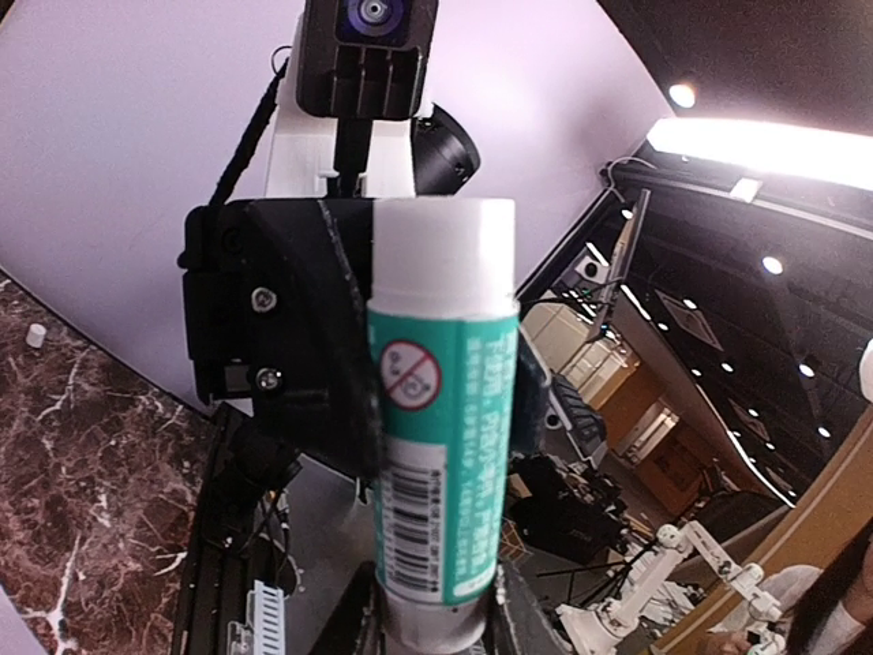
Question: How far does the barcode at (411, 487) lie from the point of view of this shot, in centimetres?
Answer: 7 cm

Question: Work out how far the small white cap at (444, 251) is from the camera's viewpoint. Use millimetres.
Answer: 60 mm

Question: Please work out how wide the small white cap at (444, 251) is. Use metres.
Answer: 0.02 m

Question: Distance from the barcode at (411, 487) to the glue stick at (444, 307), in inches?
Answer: 1 in

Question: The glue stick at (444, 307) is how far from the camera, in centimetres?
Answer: 6 cm

